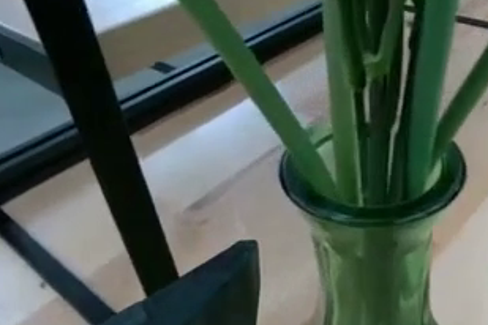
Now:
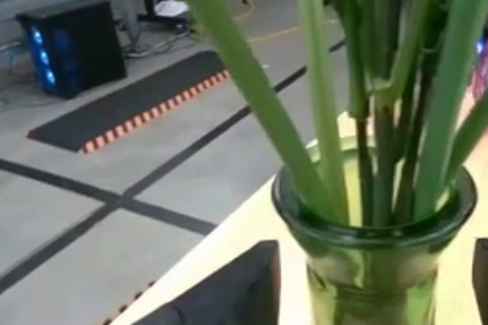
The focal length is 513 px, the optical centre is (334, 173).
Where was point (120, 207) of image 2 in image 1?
hidden
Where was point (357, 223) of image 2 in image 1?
moved
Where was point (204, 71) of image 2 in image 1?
out of view
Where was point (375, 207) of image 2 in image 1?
moved
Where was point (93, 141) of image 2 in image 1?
hidden
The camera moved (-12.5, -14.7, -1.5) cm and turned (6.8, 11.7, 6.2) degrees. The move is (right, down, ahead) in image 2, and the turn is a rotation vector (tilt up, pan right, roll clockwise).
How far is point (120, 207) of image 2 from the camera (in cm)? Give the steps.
In image 1: hidden, so can't triangulate
Estimated depth ≈ 204.2 cm
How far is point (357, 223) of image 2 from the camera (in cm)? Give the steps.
In image 1: it moved, so can't triangulate
Estimated depth ≈ 9.0 cm
